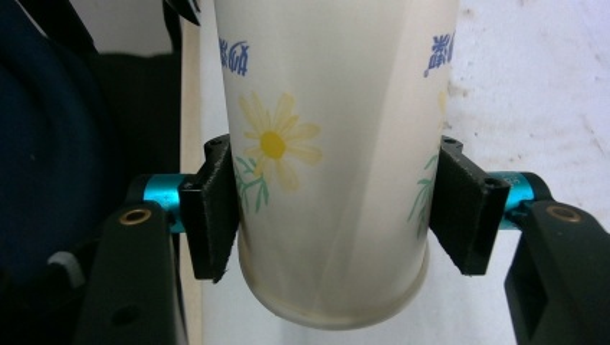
[INFO] distance from camera to the spot at 304,255: 0.085 m
[INFO] the spot at 361,40 depth: 0.063 m
[INFO] extra depth of the spot at 78,204 over the spot at 419,233: 0.147 m
[INFO] camera depth of the spot at 576,35: 0.238 m
[INFO] the spot at 91,219 camera depth: 0.243 m
[INFO] estimated 3D distance, the spot at 304,255 to the spot at 498,108: 0.198 m
